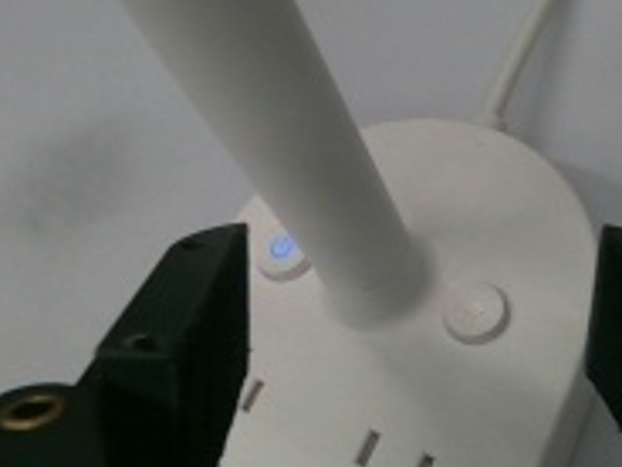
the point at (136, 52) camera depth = 30.9 cm
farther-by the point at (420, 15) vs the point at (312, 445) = 10.2 cm
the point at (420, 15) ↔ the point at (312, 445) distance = 16.4 cm
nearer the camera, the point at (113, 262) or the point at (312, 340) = the point at (312, 340)
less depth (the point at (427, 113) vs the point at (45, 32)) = the point at (427, 113)
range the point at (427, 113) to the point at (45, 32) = 20.2 cm
